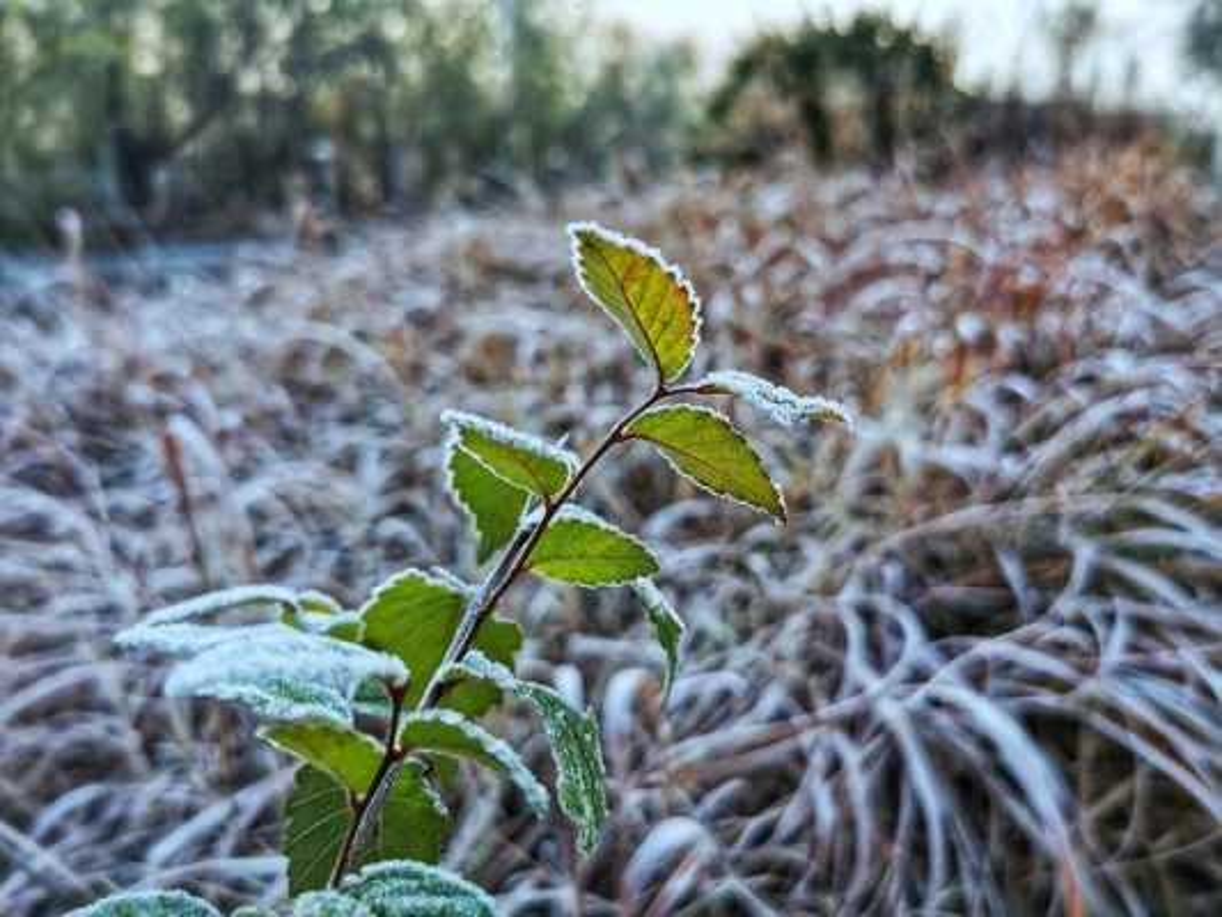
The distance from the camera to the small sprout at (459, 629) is 39.8 cm.
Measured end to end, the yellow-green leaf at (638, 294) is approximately 3.5 cm.
